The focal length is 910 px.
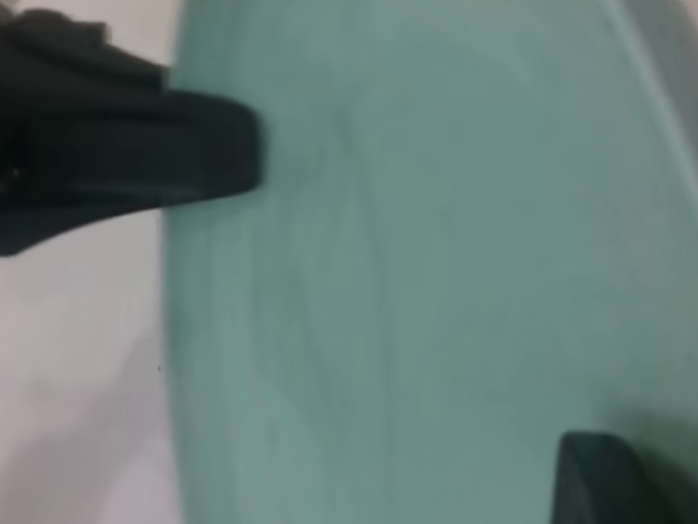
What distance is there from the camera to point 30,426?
1.863 ft

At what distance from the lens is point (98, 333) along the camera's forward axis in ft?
1.80

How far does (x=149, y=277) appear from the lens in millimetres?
530

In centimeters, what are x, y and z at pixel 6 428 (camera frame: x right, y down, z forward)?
(-22.3, 10.9, 58.7)

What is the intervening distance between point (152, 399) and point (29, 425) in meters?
0.12

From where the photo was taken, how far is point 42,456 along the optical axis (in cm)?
54.8

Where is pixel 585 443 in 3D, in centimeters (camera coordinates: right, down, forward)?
(3.1, 2.4, 12.2)

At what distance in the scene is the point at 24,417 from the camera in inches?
22.69

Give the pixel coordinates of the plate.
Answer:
(453, 280)

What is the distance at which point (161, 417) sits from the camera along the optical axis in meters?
0.48

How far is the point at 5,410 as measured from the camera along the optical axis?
594mm

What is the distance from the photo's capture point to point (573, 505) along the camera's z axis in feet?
0.38

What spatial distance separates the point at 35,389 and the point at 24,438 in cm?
3.2
